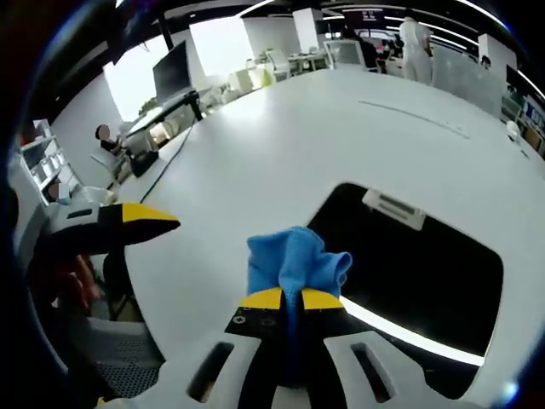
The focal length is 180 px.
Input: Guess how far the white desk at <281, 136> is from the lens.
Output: Approximately 29.9 centimeters.
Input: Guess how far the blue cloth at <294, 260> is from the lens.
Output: Approximately 11.7 centimeters.
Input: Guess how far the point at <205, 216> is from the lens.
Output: Approximately 20.9 centimeters.
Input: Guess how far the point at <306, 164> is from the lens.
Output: Approximately 23.4 centimeters.
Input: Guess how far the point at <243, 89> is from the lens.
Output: Approximately 382.8 centimeters.
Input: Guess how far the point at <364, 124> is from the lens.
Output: Approximately 28.3 centimeters.
